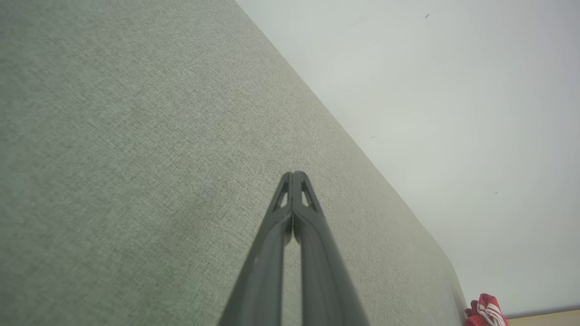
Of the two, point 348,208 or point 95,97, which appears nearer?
point 95,97

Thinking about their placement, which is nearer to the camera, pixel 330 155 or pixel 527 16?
pixel 330 155

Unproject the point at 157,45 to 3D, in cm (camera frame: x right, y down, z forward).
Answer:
(-11.4, -10.9, 18.1)

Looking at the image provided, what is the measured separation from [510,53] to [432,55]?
16.2cm

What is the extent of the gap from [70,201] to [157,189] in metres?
0.041

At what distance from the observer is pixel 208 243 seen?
14.4cm

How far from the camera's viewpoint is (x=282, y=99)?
0.983 feet

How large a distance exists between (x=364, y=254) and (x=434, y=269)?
0.285m

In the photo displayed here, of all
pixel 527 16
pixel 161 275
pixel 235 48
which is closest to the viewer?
pixel 161 275

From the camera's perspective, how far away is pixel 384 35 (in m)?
0.497

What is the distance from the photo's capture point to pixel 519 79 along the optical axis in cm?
48.3

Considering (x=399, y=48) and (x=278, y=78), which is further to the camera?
(x=399, y=48)

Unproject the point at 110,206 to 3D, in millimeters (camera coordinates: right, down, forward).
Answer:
(-97, 18, 116)

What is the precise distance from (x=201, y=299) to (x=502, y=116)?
74.8 centimetres

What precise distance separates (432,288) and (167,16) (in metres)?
0.547

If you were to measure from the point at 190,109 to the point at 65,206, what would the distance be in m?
0.104

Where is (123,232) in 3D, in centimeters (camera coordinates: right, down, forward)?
(-9.0, 3.2, 11.5)

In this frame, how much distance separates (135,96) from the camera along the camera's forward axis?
0.148m

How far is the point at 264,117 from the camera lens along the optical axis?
0.800ft

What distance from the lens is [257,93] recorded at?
25.7 centimetres

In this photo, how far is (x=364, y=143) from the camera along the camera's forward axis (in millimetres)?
659

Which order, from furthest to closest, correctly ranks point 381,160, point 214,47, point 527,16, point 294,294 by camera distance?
point 381,160
point 527,16
point 214,47
point 294,294

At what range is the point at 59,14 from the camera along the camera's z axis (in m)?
0.134
